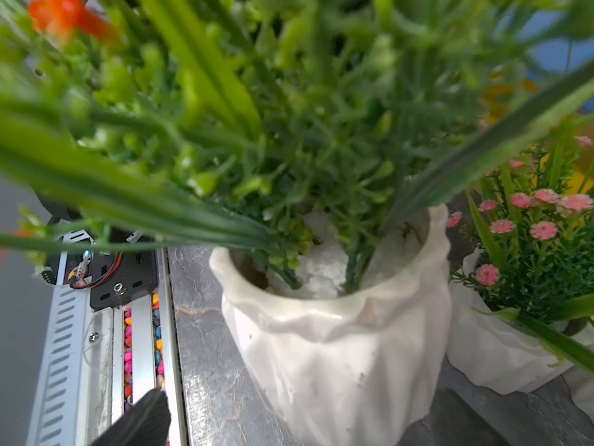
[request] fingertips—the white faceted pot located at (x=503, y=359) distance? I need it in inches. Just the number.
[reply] 7.2
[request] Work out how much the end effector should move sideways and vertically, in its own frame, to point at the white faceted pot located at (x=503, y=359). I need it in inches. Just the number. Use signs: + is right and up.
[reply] 5.5, -3.0
